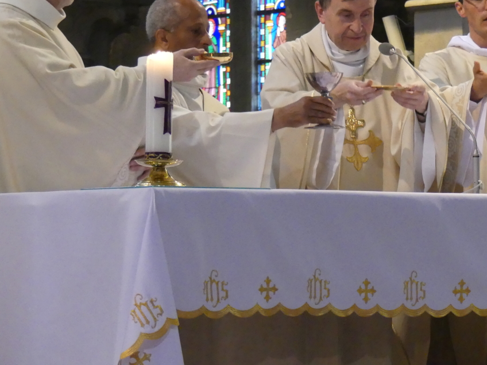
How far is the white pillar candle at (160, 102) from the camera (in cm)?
615.8
